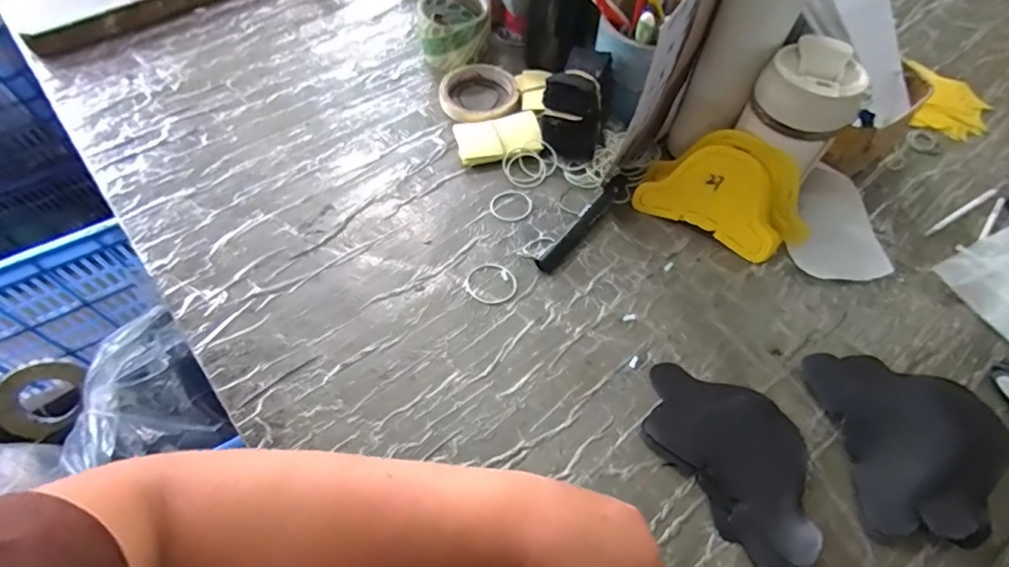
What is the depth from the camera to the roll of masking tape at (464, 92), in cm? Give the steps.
Opposite edges: (438, 93), (520, 93)
Physical size across the line of sight ≈ 9.8 cm
Size in the image = 520 - 438 = 82 px
Focal length ≈ 520 px
Depth = focal length × physical size / size in the image = 520 × 9.8 / 82 = 62.1 cm
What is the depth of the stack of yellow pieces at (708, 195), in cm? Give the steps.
Opposite edges: (649, 167), (807, 238)
Physical size across the line of sight ≈ 17.1 cm
Size in the image = √((807 - 649)² + (238 - 167)²) = 173 px
Depth = focal length × physical size / size in the image = 520 × 17.1 / 173 = 51.4 cm
